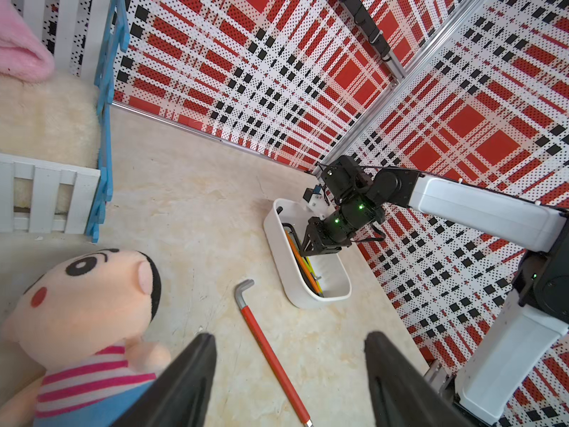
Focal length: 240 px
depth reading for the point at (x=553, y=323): 31.6 cm.
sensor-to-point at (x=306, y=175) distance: 90.8 cm.
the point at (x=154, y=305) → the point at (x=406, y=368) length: 24.7 cm.
